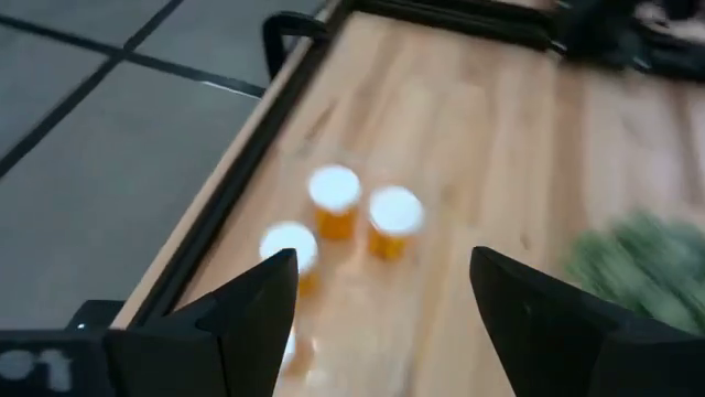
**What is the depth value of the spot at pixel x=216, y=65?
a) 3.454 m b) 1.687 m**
b

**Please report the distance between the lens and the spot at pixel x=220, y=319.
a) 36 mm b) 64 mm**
b

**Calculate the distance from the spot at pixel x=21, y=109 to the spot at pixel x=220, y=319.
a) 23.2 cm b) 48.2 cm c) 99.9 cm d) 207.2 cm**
d

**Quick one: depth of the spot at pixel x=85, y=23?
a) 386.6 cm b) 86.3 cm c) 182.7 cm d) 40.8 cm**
c

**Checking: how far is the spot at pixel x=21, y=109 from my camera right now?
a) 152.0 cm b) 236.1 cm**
a

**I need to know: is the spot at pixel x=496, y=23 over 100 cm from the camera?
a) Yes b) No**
b

